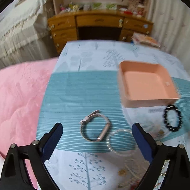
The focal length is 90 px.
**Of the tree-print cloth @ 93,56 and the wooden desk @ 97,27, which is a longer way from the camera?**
The wooden desk.

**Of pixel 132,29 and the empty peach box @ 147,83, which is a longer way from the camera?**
Pixel 132,29.

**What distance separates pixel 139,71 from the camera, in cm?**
Around 27.2 centimetres.

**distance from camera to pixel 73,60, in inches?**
Around 12.3 inches.

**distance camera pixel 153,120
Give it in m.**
Around 0.199 metres.

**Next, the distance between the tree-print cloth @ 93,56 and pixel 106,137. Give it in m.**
Around 0.271 metres.

